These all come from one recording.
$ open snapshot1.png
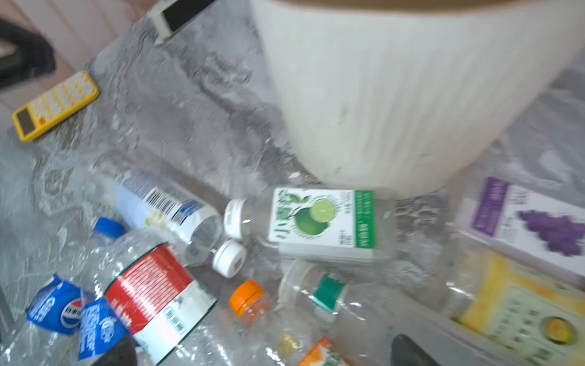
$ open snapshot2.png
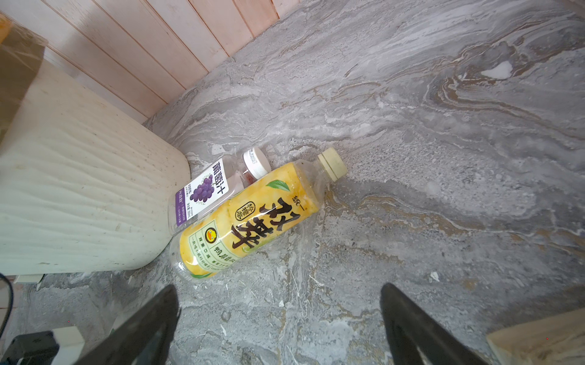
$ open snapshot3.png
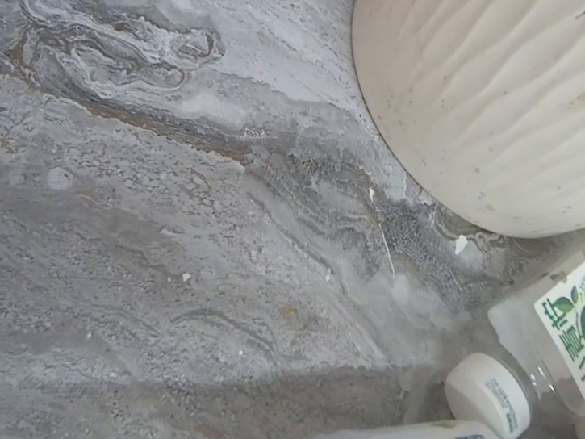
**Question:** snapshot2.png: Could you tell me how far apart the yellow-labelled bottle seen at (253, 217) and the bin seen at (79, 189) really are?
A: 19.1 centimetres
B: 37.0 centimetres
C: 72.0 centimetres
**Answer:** A

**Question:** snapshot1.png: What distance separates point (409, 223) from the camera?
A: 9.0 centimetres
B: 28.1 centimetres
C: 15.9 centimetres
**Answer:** B

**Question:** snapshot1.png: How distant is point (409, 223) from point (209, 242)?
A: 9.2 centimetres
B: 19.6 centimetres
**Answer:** B

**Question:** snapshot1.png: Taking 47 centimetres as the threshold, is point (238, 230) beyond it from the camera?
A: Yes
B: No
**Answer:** B

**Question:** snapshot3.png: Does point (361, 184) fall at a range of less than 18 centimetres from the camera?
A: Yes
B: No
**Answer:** B

